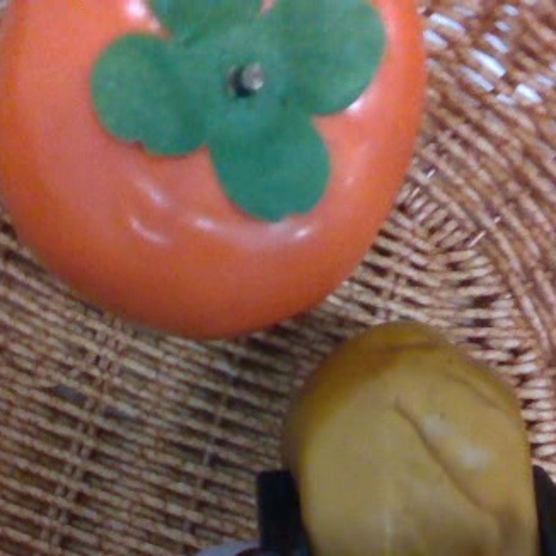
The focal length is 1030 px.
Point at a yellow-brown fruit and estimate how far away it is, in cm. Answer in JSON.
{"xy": [425, 510], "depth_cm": 16.8}
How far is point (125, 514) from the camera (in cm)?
24.0
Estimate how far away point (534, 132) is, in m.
0.239
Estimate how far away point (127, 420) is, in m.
0.244
